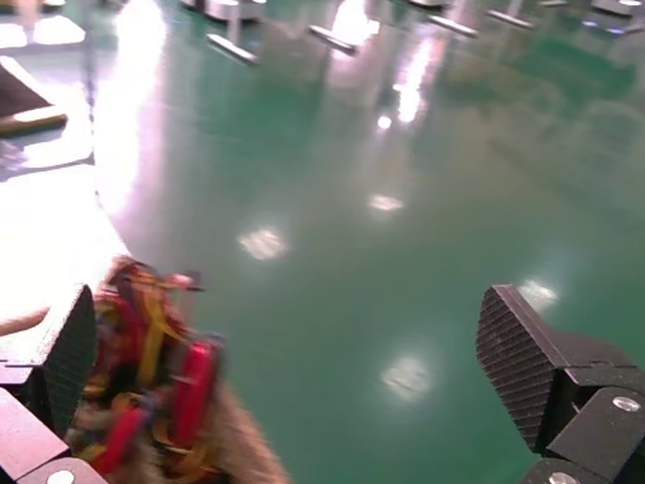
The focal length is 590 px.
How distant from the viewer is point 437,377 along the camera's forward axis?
69.50 inches

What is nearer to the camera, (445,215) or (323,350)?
(323,350)

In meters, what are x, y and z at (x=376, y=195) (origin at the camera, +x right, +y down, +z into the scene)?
(0.217, -0.197, 2.545)

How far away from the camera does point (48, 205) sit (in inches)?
39.13

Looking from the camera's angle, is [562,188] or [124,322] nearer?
[124,322]

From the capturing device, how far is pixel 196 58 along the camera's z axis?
3.472m

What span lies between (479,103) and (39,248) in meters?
3.132

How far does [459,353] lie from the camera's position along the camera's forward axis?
186.8 centimetres

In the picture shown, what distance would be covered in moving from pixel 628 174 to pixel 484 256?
1.269 meters

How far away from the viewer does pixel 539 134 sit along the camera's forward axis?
335.8 cm

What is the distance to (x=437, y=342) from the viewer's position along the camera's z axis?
1885mm

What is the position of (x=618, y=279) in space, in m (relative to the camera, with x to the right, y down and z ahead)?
(1.102, 0.145, 2.347)

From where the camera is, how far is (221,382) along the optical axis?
41.7 centimetres

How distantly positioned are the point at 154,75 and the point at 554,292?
7.475 ft

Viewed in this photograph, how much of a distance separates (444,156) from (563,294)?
1009 millimetres

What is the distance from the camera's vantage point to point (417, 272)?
7.074ft

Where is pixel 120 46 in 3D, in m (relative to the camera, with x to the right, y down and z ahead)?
(-1.217, -1.176, 3.421)

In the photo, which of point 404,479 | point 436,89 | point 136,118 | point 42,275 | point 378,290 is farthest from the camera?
point 436,89

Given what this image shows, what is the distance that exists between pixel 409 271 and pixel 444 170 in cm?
83.2

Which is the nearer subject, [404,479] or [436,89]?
[404,479]

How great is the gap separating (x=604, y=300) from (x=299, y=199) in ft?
3.857

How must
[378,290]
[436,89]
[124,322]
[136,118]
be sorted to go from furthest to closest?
1. [436,89]
2. [136,118]
3. [378,290]
4. [124,322]

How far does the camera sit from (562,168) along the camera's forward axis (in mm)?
3062
